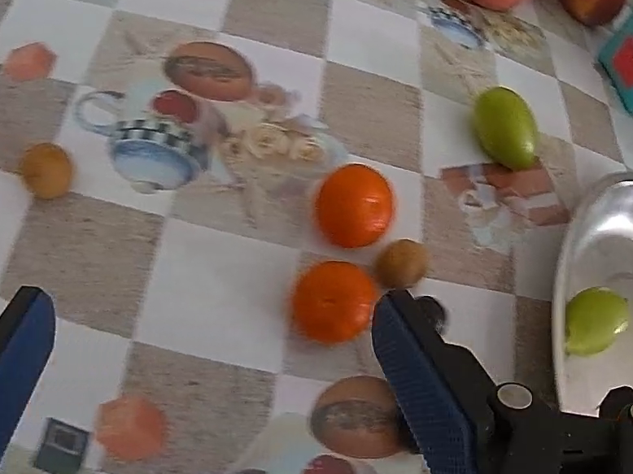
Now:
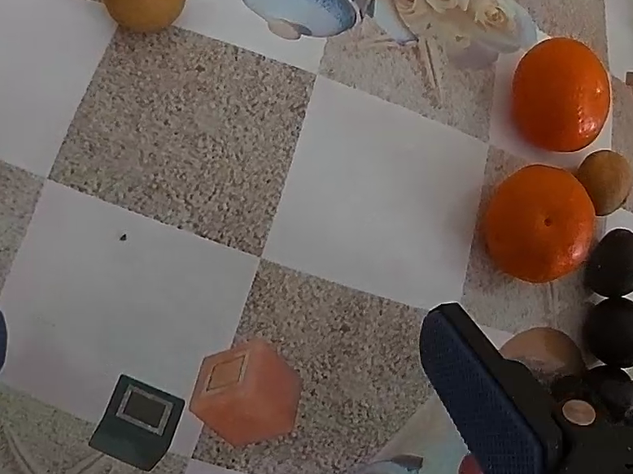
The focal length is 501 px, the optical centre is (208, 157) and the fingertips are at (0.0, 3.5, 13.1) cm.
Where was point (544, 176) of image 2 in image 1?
[328, 269]
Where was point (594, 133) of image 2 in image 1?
[379, 231]
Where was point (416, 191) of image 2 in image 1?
[243, 288]
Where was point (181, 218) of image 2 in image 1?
[80, 317]
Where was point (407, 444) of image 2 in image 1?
[252, 461]
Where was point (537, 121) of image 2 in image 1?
[332, 229]
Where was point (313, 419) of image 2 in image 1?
[178, 443]
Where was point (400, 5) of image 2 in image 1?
[229, 157]
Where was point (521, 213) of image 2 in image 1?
[308, 297]
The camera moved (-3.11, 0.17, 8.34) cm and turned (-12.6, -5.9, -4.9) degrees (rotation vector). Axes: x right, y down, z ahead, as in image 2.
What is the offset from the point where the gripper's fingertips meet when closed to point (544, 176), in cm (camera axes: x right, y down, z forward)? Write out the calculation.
Match in image 1: (328, 269)
Lens distortion: too large to triangulate
Depth by eye ≈ 12.8 cm
Right of the camera ≈ 10.3 cm
Down from the camera ≈ 0.6 cm
From the fingertips = (right, down, depth) - fingertips = (10.3, 0.6, 12.8) - (0.0, 3.5, 13.1) = (10.3, -2.9, -0.3) cm
Between the fingers? no
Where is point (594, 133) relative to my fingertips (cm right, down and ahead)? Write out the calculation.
Match in image 1: (379, 231)
Lens distortion: too large to triangulate
Depth by eye ≈ 13.5 cm
Right of the camera ≈ 13.3 cm
Down from the camera ≈ -0.8 cm
From the fingertips = (right, down, depth) - fingertips = (13.3, -0.8, 13.5) - (0.0, 3.5, 13.1) = (13.3, -4.3, 0.4) cm
Between the fingers? no
